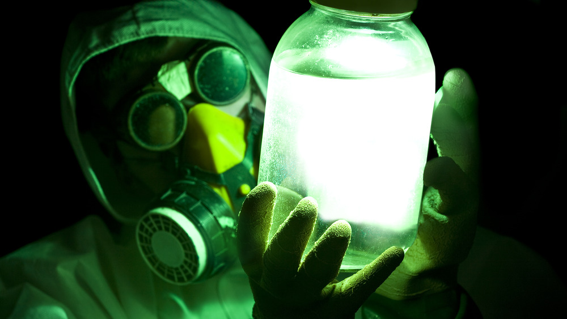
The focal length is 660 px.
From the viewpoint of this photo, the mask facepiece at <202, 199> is 65.0 centimetres away.
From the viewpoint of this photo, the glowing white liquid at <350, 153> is 50.6 centimetres away.
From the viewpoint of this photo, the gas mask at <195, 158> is 69.2 centimetres away.
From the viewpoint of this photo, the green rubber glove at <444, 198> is 54.9 centimetres away.
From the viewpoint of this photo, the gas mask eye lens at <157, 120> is 66.7 centimetres away.
